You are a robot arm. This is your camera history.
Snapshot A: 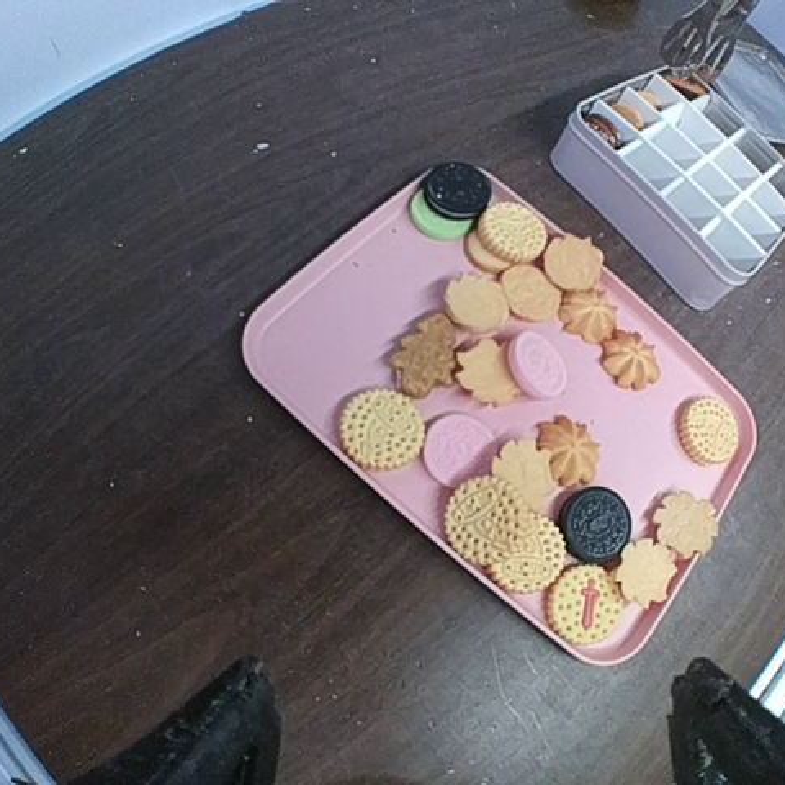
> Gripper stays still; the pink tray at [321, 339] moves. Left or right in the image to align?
right
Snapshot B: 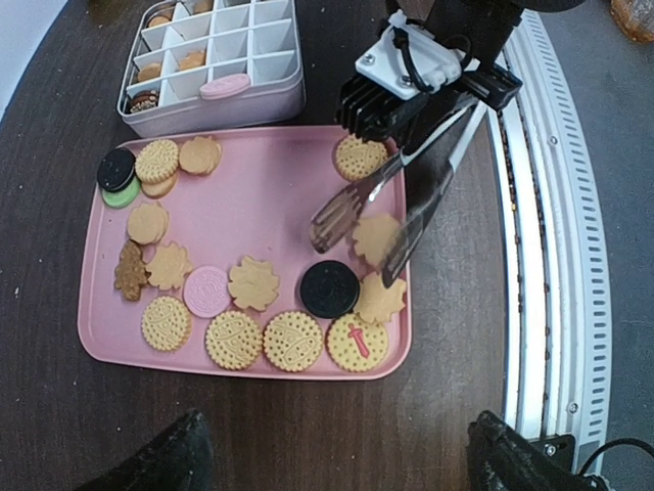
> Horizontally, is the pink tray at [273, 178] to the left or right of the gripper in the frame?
left
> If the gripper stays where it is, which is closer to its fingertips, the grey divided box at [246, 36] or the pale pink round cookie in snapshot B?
pale pink round cookie
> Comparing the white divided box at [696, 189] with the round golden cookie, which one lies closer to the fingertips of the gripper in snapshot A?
round golden cookie
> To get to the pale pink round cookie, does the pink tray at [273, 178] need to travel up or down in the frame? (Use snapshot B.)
down
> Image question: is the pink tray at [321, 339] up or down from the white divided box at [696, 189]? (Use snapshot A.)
down
